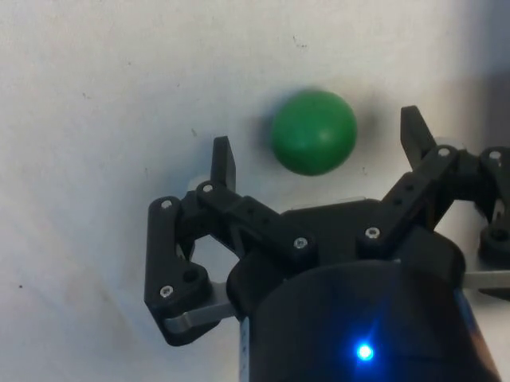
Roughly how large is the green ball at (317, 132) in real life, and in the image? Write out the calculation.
Actual span: about 4.3 cm
Endpoints: (269, 132), (356, 132)
Span in pixels = 356 - 269 = 87 px
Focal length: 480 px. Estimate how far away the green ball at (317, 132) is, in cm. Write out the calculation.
Depth = focal length * actual span / span in pixels = 480 * 4.3 / 87 = 23.7 cm
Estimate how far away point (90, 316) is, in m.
0.354
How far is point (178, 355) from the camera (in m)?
0.394
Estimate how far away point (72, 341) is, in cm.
37.0
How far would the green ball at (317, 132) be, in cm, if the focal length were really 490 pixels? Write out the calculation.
Depth = focal length * actual span / span in pixels = 490 * 4.3 / 87 = 24.2 cm
